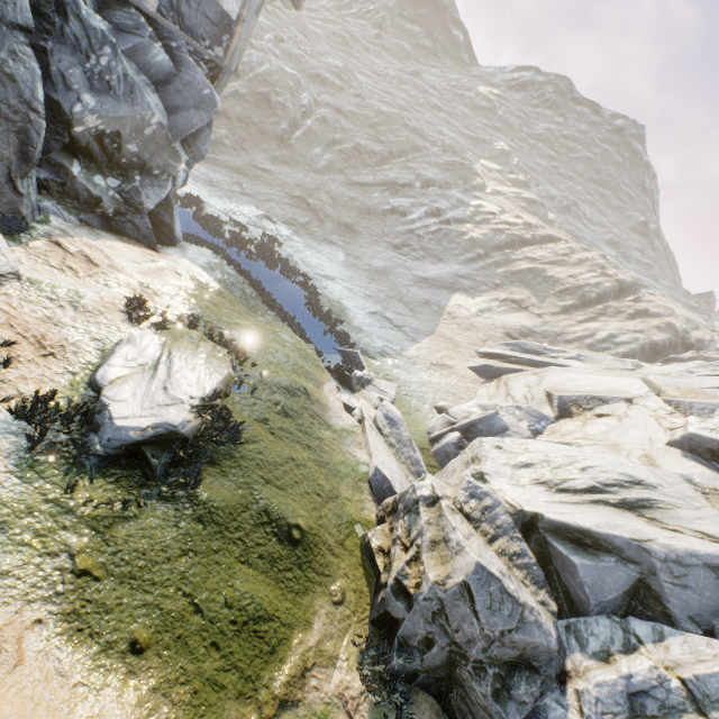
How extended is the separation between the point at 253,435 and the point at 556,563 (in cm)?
691

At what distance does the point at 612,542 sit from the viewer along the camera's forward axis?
288 inches

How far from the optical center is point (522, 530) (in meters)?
8.05

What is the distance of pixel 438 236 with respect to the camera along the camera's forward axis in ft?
106

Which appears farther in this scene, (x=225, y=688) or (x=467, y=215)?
(x=467, y=215)

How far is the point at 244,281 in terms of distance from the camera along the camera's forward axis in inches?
595

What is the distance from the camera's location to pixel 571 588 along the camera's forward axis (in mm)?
7312

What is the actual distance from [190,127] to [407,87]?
62017 mm

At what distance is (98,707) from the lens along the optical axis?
3408 millimetres

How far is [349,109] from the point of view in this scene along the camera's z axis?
137 ft

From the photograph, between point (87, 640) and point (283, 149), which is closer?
point (87, 640)

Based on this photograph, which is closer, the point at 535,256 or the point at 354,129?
the point at 535,256

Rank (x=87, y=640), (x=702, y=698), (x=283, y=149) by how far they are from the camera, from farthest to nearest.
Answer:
(x=283, y=149), (x=702, y=698), (x=87, y=640)

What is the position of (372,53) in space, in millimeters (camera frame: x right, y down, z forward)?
(2428, -57534, 67562)

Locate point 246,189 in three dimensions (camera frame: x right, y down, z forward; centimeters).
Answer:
(-790, -1190, 2514)

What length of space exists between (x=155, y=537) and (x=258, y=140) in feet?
110

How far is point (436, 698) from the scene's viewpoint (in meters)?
6.35

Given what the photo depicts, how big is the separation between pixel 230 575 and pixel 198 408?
2866 mm

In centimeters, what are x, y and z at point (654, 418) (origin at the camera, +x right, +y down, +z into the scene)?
(1122, 224, 1368)

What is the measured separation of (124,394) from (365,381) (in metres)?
9.60

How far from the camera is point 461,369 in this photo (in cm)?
2017

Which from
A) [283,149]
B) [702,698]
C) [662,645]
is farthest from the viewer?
[283,149]

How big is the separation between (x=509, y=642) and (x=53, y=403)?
769 centimetres
